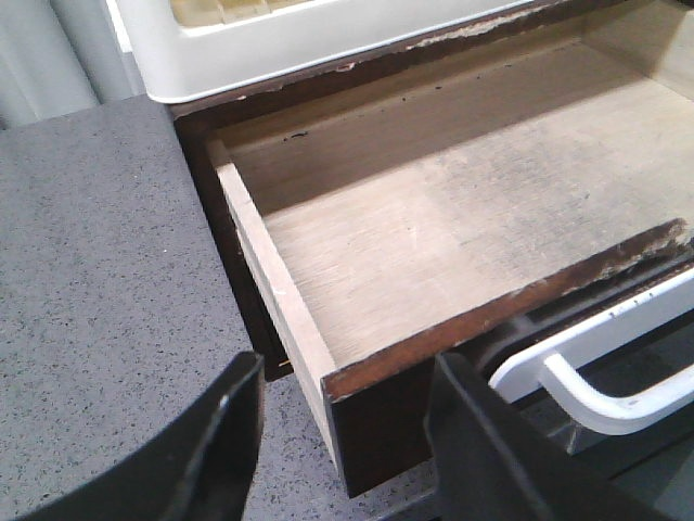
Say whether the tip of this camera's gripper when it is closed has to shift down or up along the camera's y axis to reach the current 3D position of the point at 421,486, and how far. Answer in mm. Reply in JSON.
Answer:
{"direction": "down", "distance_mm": 114}

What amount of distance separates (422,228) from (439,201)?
25 millimetres

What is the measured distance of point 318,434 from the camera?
34.9 centimetres

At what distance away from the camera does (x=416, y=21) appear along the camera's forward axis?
269 mm

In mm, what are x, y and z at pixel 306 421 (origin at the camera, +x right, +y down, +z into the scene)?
(-27, 121, 356)

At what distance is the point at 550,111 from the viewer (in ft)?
1.23

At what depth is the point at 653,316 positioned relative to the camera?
0.680 ft

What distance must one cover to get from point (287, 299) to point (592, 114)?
0.28m

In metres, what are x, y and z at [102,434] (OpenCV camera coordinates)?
(-0.165, 0.132, 0.364)

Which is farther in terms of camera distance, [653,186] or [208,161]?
[653,186]

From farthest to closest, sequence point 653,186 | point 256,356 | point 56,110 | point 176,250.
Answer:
point 56,110
point 176,250
point 653,186
point 256,356

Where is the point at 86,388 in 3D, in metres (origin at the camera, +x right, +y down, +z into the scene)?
(-0.190, 0.108, 0.392)

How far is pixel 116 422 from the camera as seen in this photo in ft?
1.21

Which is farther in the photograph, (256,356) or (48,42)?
(48,42)

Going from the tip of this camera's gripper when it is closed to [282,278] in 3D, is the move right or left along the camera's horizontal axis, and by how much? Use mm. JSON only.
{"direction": "left", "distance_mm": 25}

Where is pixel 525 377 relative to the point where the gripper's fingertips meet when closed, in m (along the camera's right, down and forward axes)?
(0.063, 0.016, 0.073)

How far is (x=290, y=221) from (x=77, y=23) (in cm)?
52.0

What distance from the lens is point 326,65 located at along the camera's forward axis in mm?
258

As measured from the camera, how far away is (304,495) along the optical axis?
12.74 inches

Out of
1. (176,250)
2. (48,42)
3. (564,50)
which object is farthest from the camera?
(48,42)

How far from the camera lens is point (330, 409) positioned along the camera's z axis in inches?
6.32

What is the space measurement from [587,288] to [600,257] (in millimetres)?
13

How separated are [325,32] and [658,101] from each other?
0.26 metres

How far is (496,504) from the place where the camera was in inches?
2.77

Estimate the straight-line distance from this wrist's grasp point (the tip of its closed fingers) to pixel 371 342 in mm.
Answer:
145

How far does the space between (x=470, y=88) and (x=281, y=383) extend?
0.26 m

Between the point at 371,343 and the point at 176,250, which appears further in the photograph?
the point at 176,250
